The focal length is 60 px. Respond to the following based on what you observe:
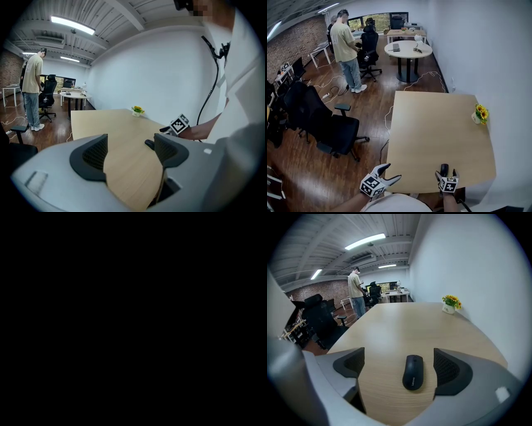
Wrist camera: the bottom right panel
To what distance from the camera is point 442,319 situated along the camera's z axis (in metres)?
0.428

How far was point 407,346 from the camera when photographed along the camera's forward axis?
0.881 ft

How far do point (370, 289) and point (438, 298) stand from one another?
2397 mm

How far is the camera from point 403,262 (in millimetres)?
4054

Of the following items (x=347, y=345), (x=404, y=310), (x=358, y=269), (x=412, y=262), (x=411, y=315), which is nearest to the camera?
(x=347, y=345)

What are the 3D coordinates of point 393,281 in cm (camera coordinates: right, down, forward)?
(-49.9, -307.8, 467.5)

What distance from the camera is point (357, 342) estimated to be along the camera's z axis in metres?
0.292

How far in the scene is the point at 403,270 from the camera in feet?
14.199

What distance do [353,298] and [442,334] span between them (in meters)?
2.077

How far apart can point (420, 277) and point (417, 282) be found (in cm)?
34.9

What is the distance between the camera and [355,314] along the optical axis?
2609 millimetres

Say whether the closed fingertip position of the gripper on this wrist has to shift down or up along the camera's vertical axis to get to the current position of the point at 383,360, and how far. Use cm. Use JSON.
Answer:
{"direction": "down", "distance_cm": 10.6}

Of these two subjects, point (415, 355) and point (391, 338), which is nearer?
point (415, 355)

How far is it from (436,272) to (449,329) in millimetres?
1008

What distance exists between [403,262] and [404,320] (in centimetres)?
591.3

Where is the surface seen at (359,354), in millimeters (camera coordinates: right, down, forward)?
(-49, 44, 64)

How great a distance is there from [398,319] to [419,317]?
170mm

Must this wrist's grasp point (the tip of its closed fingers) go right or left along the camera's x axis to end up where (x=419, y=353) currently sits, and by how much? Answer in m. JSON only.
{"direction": "right", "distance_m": 0.089}

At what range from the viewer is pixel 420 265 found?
4.963 feet

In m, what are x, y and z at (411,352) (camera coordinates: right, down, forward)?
(0.046, 0.137, 0.236)

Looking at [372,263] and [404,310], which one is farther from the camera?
[372,263]

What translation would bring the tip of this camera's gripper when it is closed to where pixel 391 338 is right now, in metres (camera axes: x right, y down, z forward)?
(-0.033, 0.045, 0.208)

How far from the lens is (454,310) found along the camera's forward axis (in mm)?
479

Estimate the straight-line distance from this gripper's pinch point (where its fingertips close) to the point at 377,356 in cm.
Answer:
17.8

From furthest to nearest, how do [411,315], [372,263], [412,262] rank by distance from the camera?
[372,263]
[412,262]
[411,315]

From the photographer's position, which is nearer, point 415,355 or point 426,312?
point 415,355

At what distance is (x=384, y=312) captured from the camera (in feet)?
2.017
